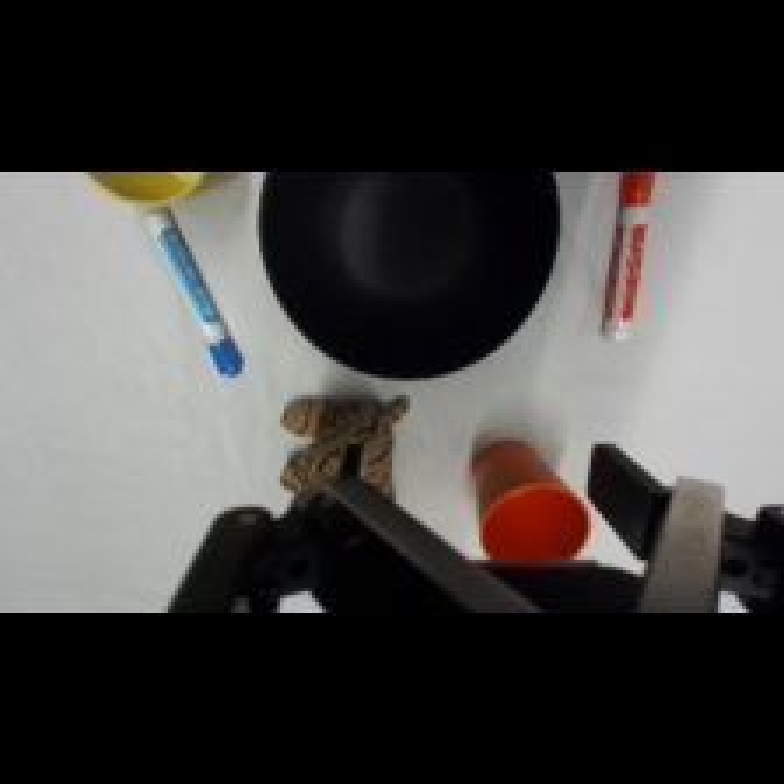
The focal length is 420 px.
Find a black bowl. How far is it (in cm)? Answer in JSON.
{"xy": [404, 274], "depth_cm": 31.1}
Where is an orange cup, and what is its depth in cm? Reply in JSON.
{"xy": [530, 516], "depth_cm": 35.9}
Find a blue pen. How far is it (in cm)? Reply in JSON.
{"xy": [169, 243], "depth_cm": 29.0}
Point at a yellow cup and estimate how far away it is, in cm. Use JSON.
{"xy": [141, 190], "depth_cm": 23.8}
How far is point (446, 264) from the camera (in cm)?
30.8
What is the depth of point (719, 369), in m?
0.345
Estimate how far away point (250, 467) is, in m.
0.375
